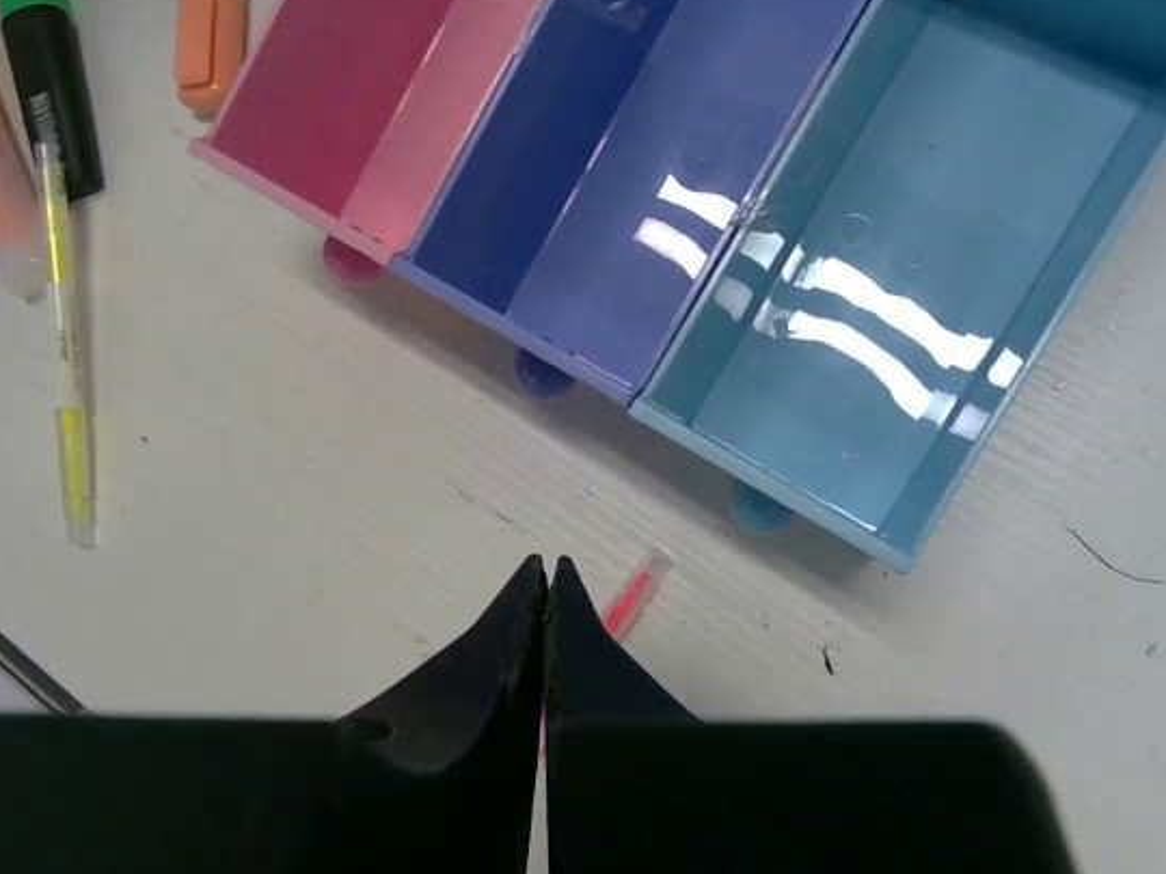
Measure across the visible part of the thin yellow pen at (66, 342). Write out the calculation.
Actual size ≈ 15.8 cm
Edge pixels: (51, 142), (82, 547)
Apparent size = √((82 - 51)² + (547 - 142)²) = 406 px
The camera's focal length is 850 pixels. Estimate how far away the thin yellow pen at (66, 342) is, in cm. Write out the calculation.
Depth = focal length × actual size / apparent size = 850 × 15.8 / 406 = 33.1 cm
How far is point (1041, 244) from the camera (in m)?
0.248
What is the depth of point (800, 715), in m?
0.263
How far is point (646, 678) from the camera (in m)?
0.095
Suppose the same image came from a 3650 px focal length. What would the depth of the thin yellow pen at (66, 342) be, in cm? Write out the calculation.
Depth = focal length × actual size / apparent size = 3650 × 15.8 / 406 = 142.0 cm
